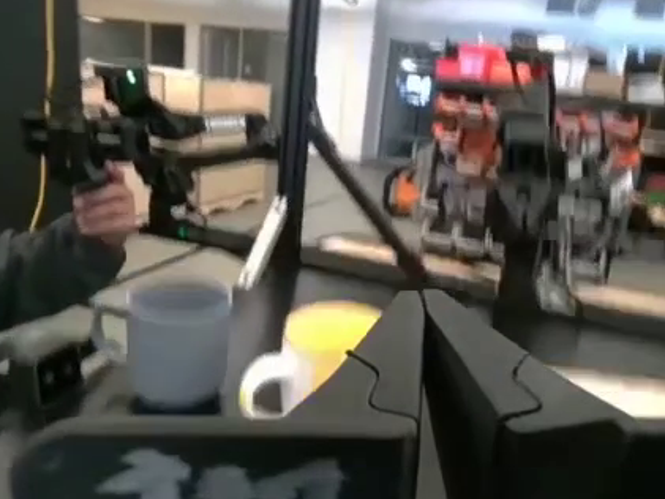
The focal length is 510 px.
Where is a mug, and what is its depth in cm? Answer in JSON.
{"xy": [174, 370], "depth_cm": 41.4}
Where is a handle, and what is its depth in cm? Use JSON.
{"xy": [274, 368], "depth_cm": 35.7}
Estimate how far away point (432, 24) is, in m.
4.586
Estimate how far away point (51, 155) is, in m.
0.717
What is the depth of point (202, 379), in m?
0.434
